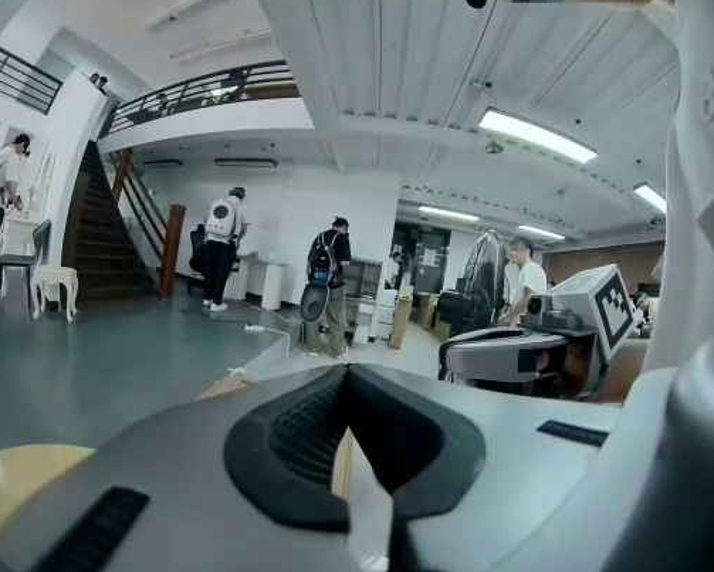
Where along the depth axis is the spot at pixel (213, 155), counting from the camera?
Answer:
3.101 m
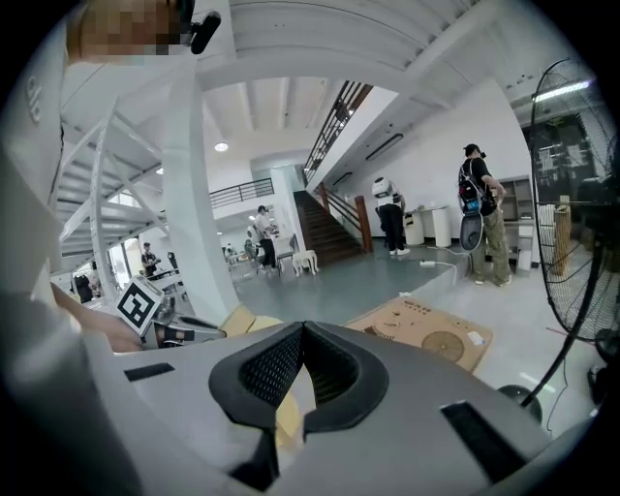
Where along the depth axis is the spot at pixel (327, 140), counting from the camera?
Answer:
3.946 m
